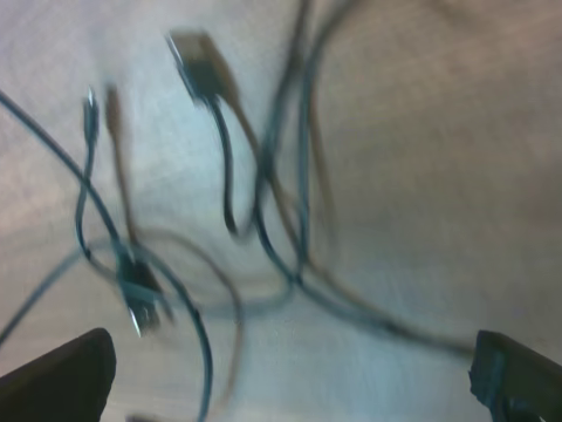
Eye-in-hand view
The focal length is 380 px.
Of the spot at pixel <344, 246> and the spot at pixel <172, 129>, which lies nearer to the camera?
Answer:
the spot at pixel <344, 246>
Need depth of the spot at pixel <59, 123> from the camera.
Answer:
0.222 m
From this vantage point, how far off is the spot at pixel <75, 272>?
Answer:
0.252 m
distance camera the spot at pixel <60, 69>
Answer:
0.209 m
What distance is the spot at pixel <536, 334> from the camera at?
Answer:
0.125 m
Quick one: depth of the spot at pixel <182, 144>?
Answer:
0.181 m
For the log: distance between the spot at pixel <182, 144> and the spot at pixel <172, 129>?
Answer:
0.008 m
